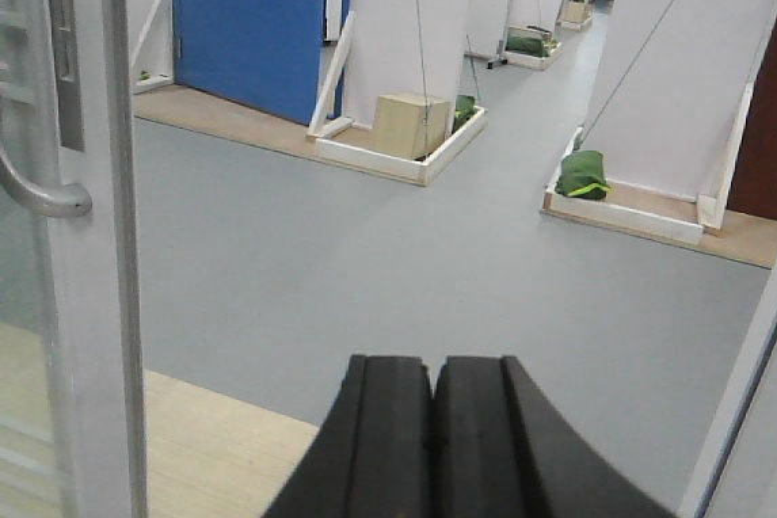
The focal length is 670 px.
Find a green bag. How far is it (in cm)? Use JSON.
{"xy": [583, 179], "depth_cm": 277.1}
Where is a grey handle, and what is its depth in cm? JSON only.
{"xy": [64, 201], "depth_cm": 60.3}
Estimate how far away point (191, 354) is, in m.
1.659
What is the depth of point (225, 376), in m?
1.600
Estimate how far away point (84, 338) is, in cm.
69.6
